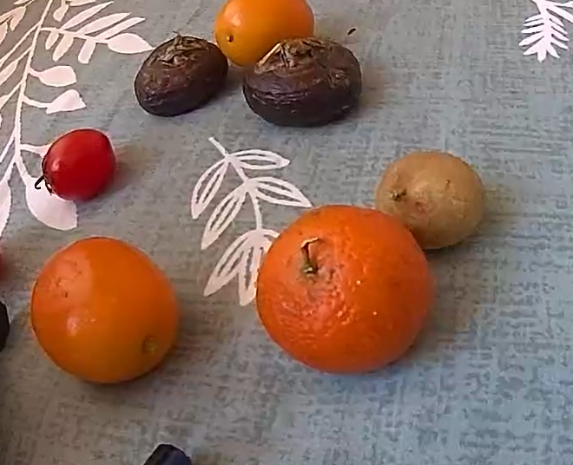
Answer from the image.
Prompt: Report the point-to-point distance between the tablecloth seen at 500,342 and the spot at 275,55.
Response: 12.2 cm

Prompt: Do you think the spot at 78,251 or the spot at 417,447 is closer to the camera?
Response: The spot at 417,447

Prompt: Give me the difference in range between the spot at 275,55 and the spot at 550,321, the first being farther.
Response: 6.5 cm

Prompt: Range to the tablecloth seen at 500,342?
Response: 11.6 cm

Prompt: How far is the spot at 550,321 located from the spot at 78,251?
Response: 11.9 cm

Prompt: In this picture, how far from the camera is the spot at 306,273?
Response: 10.8 cm

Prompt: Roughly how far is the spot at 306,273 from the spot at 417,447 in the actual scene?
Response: 4.3 cm

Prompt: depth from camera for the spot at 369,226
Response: 11.0 cm

